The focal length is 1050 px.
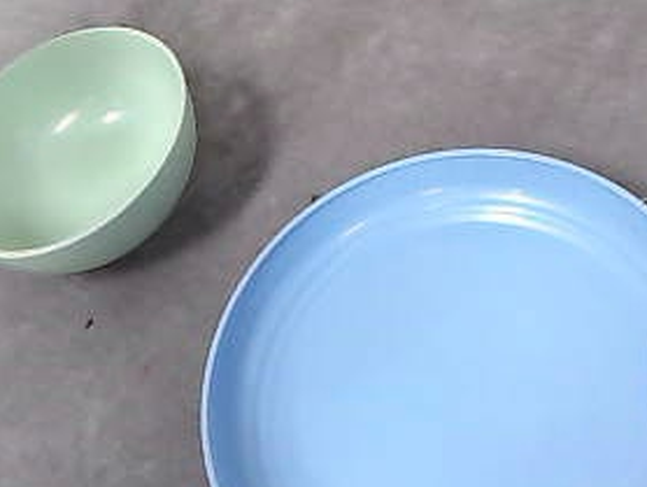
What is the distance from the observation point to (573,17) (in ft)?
1.65

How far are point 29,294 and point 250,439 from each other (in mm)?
157

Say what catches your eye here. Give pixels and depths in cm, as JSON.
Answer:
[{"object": "green bowl", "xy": [66, 150], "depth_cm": 56.7}, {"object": "blue plate", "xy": [457, 406], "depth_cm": 41.8}]

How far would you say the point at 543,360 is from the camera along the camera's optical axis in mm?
419

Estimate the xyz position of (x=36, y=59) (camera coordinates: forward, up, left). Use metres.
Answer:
(0.564, 0.101, 0.158)

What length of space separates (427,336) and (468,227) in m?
0.05

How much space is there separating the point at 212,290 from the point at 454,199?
0.391 feet

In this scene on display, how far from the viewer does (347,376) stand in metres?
0.44

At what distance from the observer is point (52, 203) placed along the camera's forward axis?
0.55 meters

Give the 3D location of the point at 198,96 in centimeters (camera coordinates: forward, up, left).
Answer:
(55.7, 7.9, 6.7)

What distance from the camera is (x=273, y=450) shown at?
428 millimetres

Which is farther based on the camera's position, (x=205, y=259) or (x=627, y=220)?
(x=205, y=259)

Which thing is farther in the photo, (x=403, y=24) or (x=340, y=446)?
(x=403, y=24)

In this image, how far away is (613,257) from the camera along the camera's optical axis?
425mm

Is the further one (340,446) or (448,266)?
(448,266)

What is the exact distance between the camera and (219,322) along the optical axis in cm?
47.8

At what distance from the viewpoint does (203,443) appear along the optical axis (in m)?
0.45

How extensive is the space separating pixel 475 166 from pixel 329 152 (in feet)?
0.28
